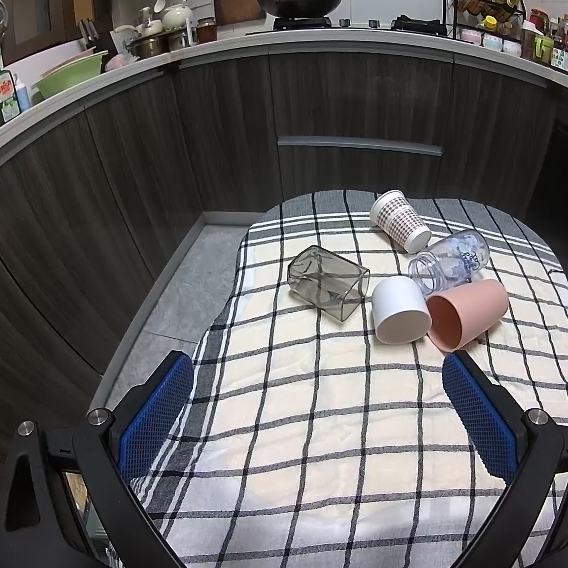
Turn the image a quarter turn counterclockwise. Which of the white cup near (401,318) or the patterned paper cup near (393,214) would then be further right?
The white cup
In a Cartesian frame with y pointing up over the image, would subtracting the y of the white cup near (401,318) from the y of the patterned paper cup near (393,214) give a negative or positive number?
Positive
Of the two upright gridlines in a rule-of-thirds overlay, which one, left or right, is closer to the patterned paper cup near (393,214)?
Right
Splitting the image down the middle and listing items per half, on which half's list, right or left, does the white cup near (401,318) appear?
Right
